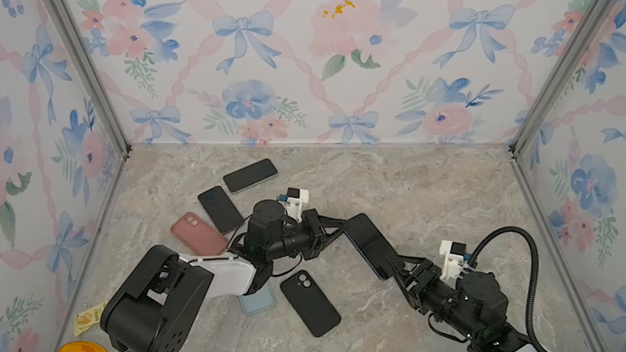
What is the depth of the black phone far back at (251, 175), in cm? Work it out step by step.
Opposite edges: (227, 185), (275, 165)
Physical size ≈ 14.8 cm
Apparent size = √((275 − 227)² + (185 − 165)²) = 52 px
Focal length ≈ 410 px
Distance = focal length × physical size / apparent size = 410 × 14.8 / 52 = 116.7 cm
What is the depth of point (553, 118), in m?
1.118
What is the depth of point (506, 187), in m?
1.146
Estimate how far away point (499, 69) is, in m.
1.066
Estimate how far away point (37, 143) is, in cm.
86.4
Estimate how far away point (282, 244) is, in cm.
78.7
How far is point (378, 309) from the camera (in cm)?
92.0
